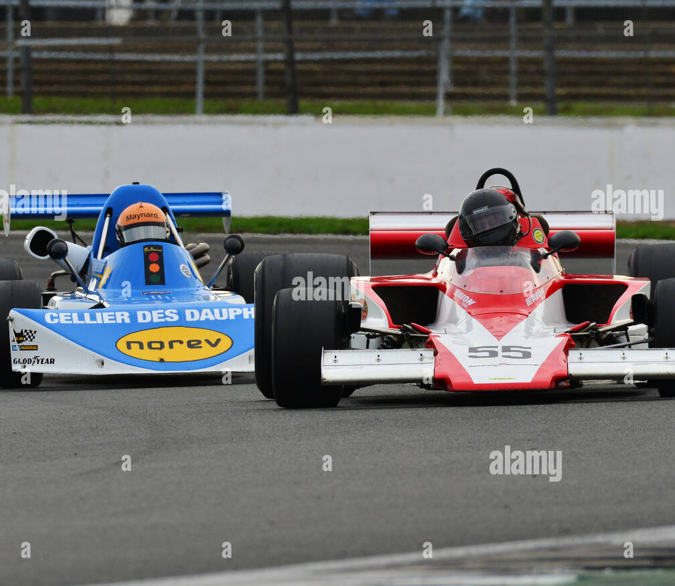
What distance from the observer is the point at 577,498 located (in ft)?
19.4

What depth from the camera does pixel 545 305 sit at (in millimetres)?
8874

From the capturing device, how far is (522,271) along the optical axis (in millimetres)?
8915

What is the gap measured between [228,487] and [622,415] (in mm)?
2428

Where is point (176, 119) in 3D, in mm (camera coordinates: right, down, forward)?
(-1837, -1982, 18760)

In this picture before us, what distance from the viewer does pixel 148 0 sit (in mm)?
22839

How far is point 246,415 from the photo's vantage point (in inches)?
321

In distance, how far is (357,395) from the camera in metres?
9.52

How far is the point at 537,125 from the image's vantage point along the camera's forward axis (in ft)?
59.6

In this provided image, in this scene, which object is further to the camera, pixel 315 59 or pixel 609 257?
pixel 315 59

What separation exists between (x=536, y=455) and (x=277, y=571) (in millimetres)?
2020

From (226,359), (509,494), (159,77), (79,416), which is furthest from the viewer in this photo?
(159,77)

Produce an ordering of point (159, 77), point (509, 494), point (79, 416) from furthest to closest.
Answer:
point (159, 77) → point (79, 416) → point (509, 494)

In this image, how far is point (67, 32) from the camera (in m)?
21.6

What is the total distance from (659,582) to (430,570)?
2.20ft

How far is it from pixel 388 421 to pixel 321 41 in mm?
13637

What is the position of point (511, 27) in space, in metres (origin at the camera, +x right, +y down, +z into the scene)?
(2.17, -3.32, 20.54)

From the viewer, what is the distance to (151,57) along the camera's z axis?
21354 mm

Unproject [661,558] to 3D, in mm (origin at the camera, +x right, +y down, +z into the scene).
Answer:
(989, 813, 5008)

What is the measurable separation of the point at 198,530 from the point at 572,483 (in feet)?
4.98

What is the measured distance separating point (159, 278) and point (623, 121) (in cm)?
880

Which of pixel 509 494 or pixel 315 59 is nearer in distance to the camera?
pixel 509 494
